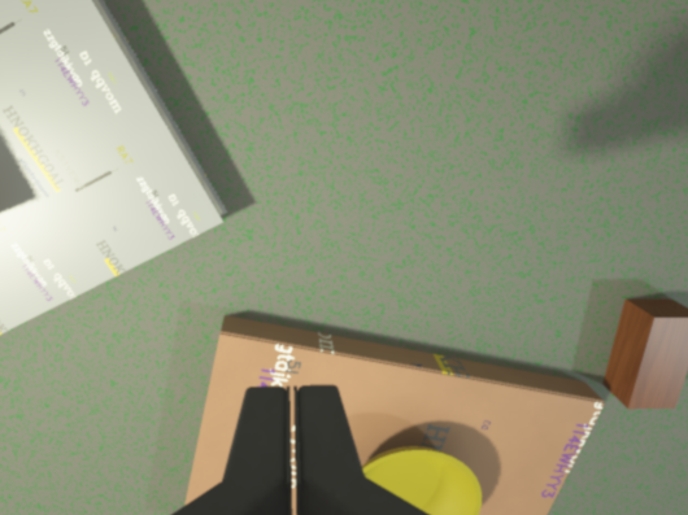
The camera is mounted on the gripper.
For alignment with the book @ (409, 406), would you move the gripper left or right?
right
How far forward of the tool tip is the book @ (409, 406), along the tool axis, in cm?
about 12.3 cm
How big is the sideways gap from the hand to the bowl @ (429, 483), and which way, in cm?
right 8.0 cm
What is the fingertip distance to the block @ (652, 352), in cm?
about 23.8 cm
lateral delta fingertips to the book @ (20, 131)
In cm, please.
left 11.8 cm
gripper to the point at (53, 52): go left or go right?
left
